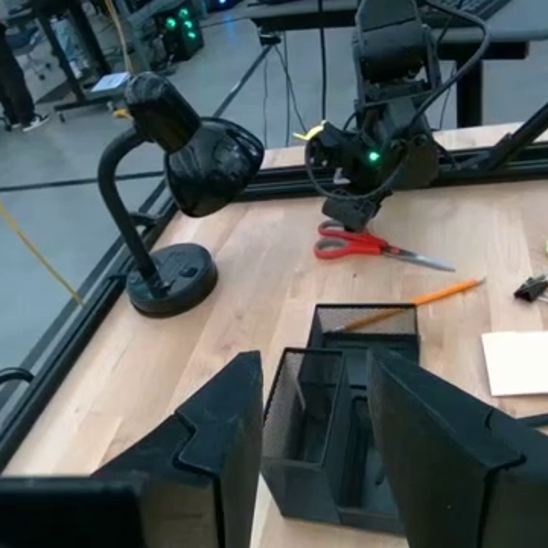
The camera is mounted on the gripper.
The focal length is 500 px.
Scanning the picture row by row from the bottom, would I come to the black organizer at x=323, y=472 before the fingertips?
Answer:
Yes.
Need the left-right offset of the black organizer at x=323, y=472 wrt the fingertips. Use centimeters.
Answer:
3.1 cm to the right.
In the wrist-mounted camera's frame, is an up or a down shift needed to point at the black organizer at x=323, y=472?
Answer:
Down.
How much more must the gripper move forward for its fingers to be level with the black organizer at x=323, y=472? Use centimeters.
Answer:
18.6 cm.
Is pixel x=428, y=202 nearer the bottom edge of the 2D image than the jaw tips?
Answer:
No.
